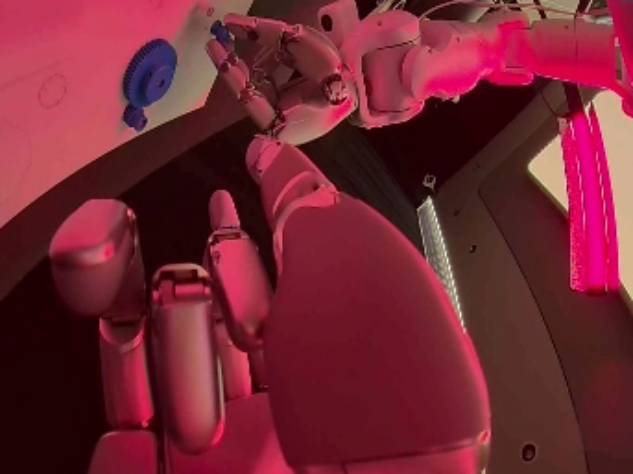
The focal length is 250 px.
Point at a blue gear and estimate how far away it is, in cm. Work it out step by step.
Position in the image: (150, 71)
Opposite edges: (131, 105), (168, 43)
Span in pixels = sqrt((168 - 131)^2 + (105 - 43)^2) = 72 px
Physical span: about 5.9 cm
Depth = focal length * physical span / span in pixels = 250 * 5.9 / 72 = 20.5 cm
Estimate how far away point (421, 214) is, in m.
3.03
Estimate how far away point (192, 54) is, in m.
0.25
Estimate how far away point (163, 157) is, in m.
0.37
